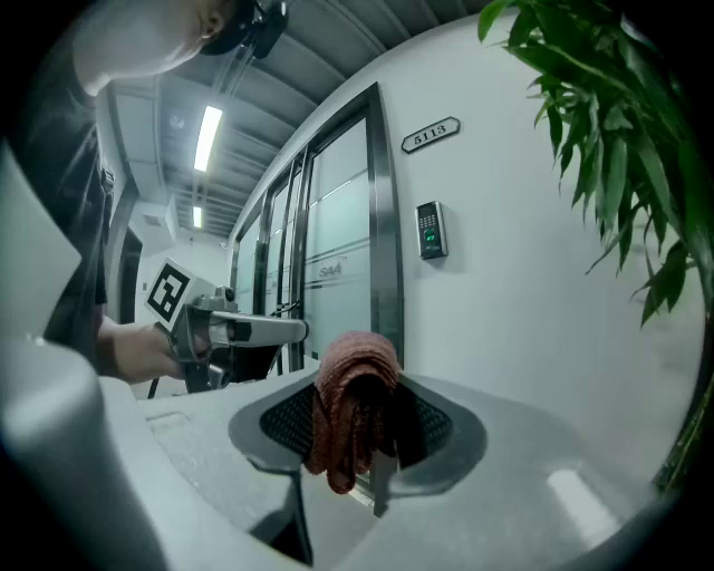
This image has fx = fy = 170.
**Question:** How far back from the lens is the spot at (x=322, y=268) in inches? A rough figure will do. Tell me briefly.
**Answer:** 40 inches from the camera.

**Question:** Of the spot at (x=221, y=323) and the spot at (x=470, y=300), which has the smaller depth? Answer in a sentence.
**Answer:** The closer one is the spot at (x=221, y=323).

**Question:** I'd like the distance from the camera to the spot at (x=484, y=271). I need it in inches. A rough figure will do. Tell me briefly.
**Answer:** Around 16 inches.

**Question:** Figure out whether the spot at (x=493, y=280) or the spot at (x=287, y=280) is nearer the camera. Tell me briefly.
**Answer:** the spot at (x=493, y=280)

